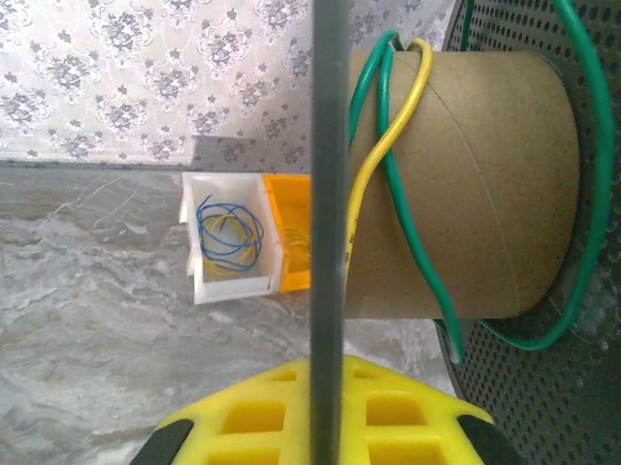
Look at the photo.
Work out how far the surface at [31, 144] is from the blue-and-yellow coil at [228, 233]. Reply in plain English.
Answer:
Just about 298 millimetres.
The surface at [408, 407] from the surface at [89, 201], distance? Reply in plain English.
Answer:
I get 598 millimetres.
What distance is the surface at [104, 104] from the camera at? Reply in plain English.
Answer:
The camera is 504 millimetres from the surface at [104, 104].
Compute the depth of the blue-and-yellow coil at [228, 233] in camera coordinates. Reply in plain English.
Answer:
Looks like 603 millimetres.
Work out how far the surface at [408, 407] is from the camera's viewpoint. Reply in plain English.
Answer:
Roughly 70 millimetres.
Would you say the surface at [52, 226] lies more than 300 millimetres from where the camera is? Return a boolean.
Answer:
True
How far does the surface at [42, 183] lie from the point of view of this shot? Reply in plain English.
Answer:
It's about 536 millimetres away.
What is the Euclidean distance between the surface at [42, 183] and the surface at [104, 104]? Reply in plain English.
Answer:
Best guess: 151 millimetres.
